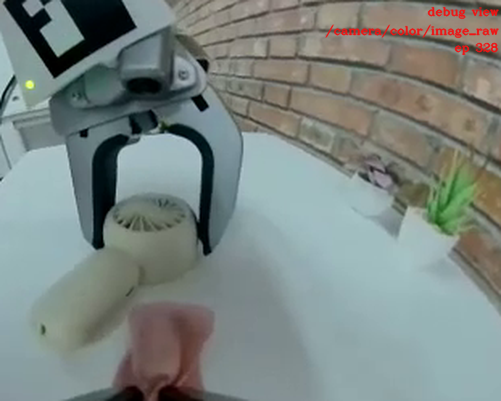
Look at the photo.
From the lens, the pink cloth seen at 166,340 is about 4.0 inches away.
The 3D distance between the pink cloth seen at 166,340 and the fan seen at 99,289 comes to 1.9 inches.
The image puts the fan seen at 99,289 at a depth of 4.3 inches.
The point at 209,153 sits 6.3 inches from the camera.
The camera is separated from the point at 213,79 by 38.4 inches.
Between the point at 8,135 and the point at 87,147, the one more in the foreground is the point at 87,147.
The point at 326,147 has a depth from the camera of 20.9 inches.
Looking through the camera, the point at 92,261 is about 4.8 inches away.
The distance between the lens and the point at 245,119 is 31.6 inches.
